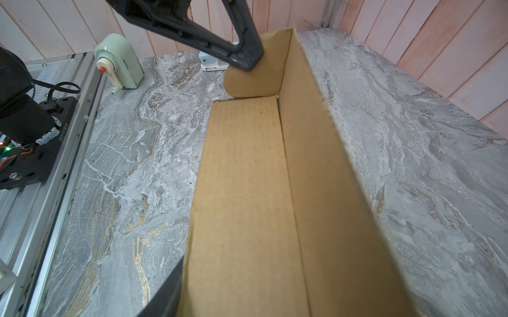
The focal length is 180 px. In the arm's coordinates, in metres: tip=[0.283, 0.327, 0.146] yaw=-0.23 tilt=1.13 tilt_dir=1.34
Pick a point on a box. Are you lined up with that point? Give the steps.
Box: at (276, 247)
Going straight down, the gripper lands at: (245, 283)
Gap right in the image ≈ 0.012 m
Gap up in the image ≈ -0.002 m
Image right, in the arm's axes = (cos(yaw), sin(yaw)) = (cos(-0.23), sin(-0.23)) = (0.974, -0.228)
Image up, in the arm's axes = (-sin(yaw), cos(yaw)) = (0.228, 0.974)
Move = gap right * image right + gap up * image up = 0.012 * (0.974, -0.228) + (-0.002) * (0.228, 0.974) = (0.011, -0.005) m
Target = tip + move = (0.283, 0.327) + (0.011, -0.005) = (0.294, 0.322) m
Distance to move = sqrt(0.011^2 + (-0.005)^2) = 0.012 m
Lined up (within 0.02 m)? 0.012 < 0.02, so yes
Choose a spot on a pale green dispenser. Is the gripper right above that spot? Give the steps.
Pale green dispenser: at (117, 63)
Going straight down, the gripper lands at: (245, 283)
Gap right in the image ≈ -0.262 m
Gap up in the image ≈ 0.344 m
Image right, in the arm's axes = (cos(yaw), sin(yaw)) = (cos(-0.23), sin(-0.23)) = (0.974, -0.228)
Image up, in the arm's axes = (-sin(yaw), cos(yaw)) = (0.228, 0.974)
Move = gap right * image right + gap up * image up = -0.262 * (0.974, -0.228) + 0.344 * (0.228, 0.974) = (-0.177, 0.395) m
Target = tip + move = (0.283, 0.327) + (-0.177, 0.395) = (0.106, 0.722) m
Distance to move = sqrt((-0.177)^2 + 0.395^2) = 0.433 m
Lined up (within 0.02 m)? 0.433 >= 0.02, so no
